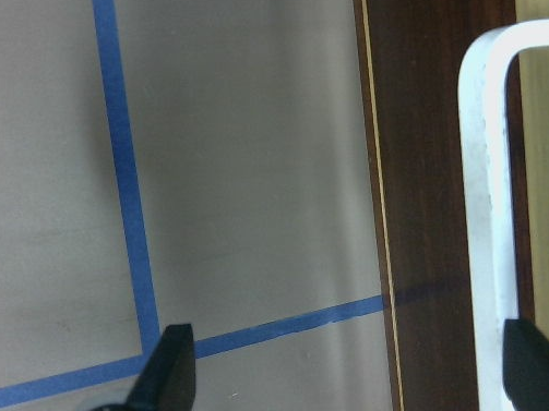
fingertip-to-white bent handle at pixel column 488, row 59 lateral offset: right: 3.9cm
